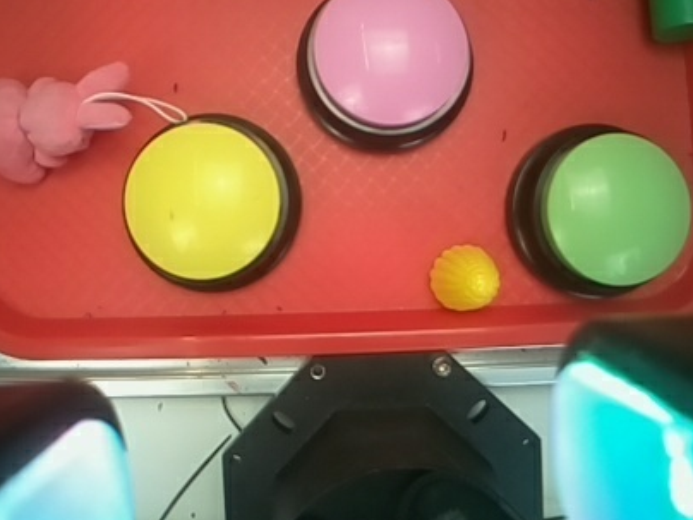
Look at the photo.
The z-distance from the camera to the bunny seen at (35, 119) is 9.6 inches.
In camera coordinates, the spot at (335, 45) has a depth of 9.8 inches.
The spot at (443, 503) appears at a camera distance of 8.4 inches.
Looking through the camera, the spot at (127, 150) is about 10.9 inches away.
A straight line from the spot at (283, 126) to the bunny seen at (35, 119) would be 4.5 inches long.
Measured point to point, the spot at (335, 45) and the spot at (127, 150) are 4.6 inches apart.
